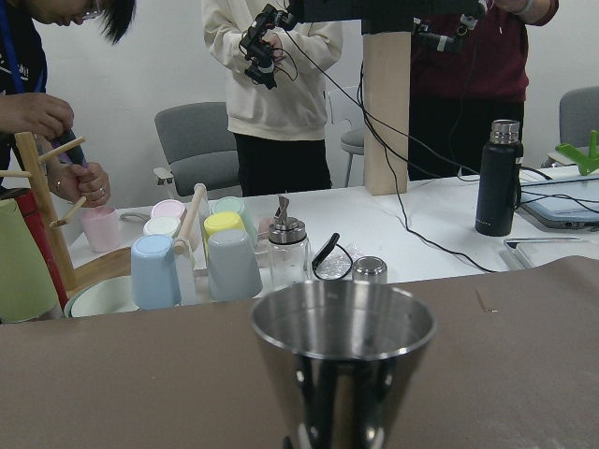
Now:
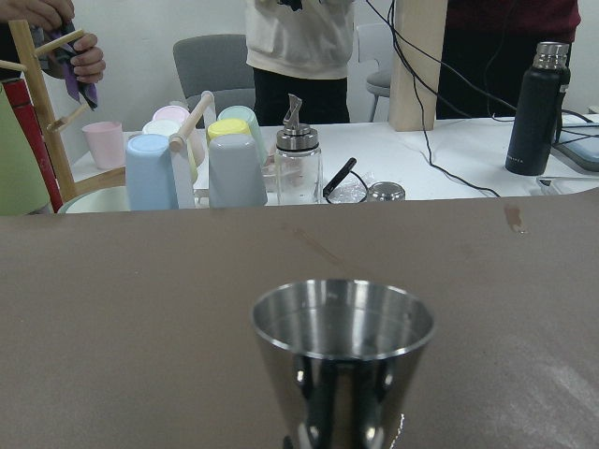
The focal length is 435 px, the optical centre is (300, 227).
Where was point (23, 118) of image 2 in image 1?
[32, 224]
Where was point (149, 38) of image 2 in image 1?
[131, 109]
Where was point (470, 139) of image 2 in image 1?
[441, 201]
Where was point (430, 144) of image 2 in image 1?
[404, 208]
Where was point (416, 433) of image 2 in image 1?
out of view
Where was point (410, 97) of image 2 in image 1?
[383, 165]
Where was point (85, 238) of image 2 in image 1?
[100, 342]
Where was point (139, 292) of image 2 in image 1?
[158, 398]
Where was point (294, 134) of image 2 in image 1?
[284, 229]
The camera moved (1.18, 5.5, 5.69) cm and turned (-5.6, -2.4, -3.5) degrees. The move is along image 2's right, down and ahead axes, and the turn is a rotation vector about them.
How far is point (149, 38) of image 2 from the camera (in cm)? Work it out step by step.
Match in image 1: (131, 109)
Lens distortion: small
Without the rotation = (131, 109) rotated by (5.6, 2.4, 3.5) degrees = (155, 54)
Disparity in y = 54 - 38 = 16 px
Pixels from centre = 54 - 227 = -173 px
Depth = (focal length × move down - pixels from centre × move ahead) / disparity = (435 × 5.5 - (-173) × 5.69) / 16 = (2392.5 - (-984.37)) / 16 = 3376.87 / 16 = 211.1 cm
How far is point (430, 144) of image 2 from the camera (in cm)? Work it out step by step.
Match in image 1: (404, 208)
Lens distortion: small
Without the rotation = (404, 208) rotated by (5.6, 2.4, 3.5) degrees = (427, 172)
Disparity in y = 172 - 144 = 28 px
Pixels from centre = 172 - 227 = -55 px
Depth = (focal length × move down - pixels from centre × move ahead) / disparity = (435 × 5.5 - (-55) × 5.69) / 28 = (2392.5 - (-312.95)) / 28 = 2705.45 / 28 = 96.6 cm
